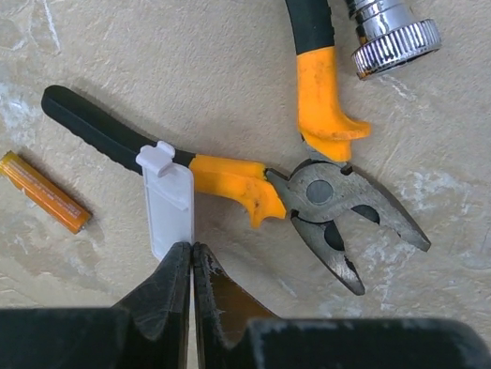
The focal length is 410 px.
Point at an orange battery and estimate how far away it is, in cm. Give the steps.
Location: (30, 181)
Edge pixels: (2, 159), (84, 225)
Size in pixels = sqrt((84 - 2)^2 + (225 - 159)^2) = 105 px
True size: about 4.2 cm
Distance from the camera = focal length * true size / size in pixels = 410 * 4.2 / 105 = 16.4 cm
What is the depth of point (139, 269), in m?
0.175
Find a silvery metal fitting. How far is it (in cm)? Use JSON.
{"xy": [400, 38], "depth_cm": 11.1}
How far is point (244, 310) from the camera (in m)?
0.082
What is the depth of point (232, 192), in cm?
13.9
